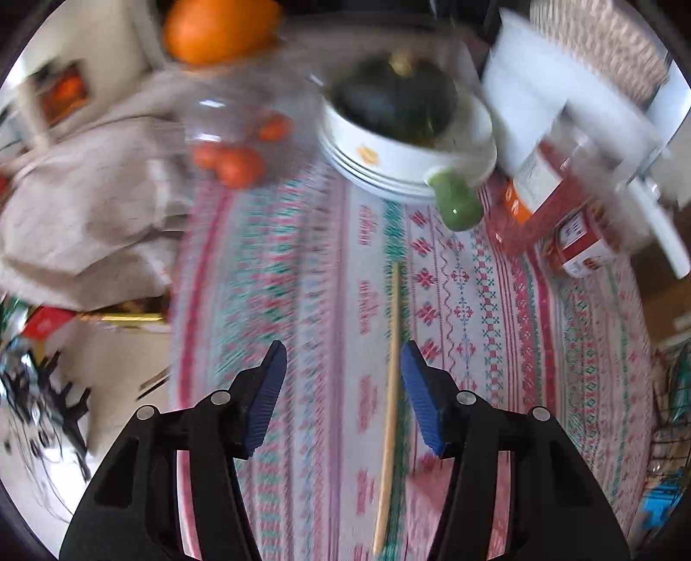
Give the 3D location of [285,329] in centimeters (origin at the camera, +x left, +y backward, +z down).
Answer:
(4.4, -19.0, 3.5)

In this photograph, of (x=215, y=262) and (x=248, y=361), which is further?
(x=215, y=262)

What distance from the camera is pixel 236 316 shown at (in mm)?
191

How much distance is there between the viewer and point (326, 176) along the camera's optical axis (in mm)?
242

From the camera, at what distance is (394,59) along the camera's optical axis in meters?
0.154

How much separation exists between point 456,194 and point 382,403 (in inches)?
5.99

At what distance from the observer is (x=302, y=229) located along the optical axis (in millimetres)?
220

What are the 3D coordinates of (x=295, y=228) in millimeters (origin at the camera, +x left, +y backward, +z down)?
(42, -220, -45)

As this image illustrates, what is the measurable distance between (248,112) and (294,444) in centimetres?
26.5

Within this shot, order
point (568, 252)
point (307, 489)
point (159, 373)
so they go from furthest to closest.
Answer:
point (159, 373)
point (568, 252)
point (307, 489)

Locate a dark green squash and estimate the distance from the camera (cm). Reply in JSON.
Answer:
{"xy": [398, 102], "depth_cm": 15.9}

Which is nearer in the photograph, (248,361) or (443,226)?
(248,361)

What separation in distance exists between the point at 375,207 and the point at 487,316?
0.448 ft

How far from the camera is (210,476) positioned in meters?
0.044

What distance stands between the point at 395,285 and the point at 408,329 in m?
0.035

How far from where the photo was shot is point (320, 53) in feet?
0.772

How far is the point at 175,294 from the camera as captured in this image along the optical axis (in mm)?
194

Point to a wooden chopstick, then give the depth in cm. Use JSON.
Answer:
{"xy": [391, 389], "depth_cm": 17.8}

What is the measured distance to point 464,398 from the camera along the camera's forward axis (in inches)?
2.89
